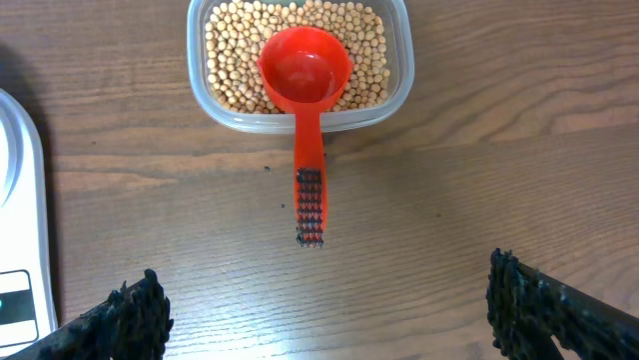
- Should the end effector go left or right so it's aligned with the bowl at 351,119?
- Right.
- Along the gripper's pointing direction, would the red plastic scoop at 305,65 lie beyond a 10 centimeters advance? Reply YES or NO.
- YES.
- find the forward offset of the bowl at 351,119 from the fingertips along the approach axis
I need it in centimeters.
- 15.1 centimeters.
